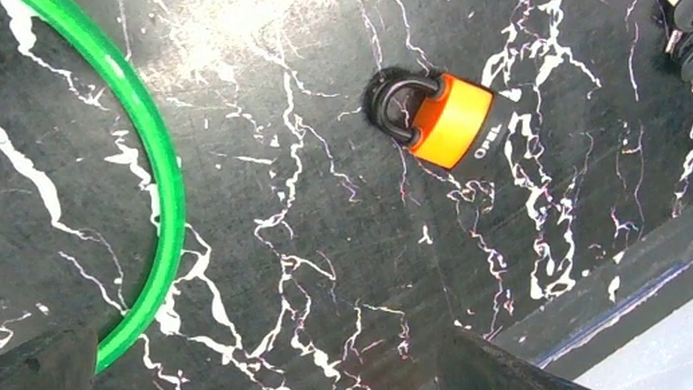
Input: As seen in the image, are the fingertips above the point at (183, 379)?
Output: yes
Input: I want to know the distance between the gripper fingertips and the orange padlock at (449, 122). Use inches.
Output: 7.2 in
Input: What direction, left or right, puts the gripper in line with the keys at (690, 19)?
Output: right
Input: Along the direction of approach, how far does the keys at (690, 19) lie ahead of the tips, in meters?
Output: 0.236 m
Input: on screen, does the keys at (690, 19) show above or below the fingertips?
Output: above
